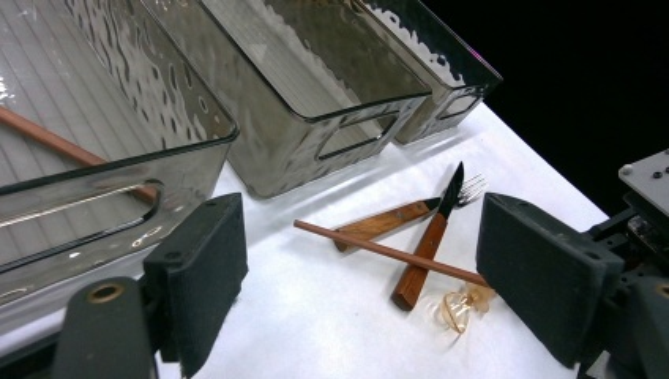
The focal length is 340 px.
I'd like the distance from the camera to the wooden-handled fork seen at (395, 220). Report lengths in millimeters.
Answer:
264
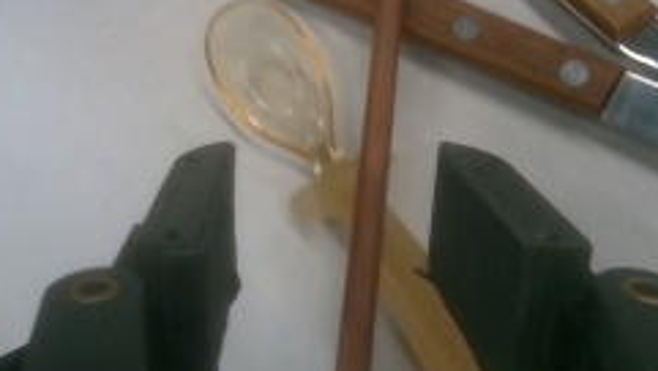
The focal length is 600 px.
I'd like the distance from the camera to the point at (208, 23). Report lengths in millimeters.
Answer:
171
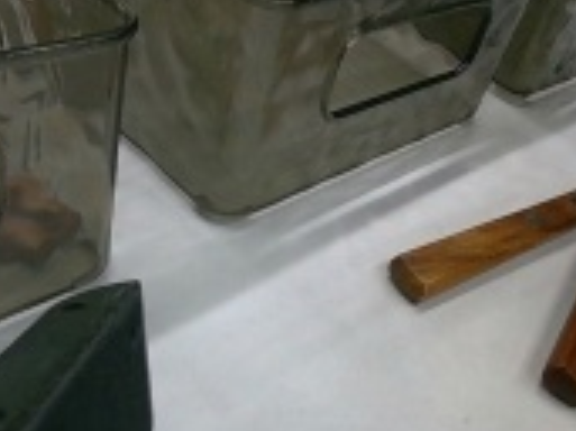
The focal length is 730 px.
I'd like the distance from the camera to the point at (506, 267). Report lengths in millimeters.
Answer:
251
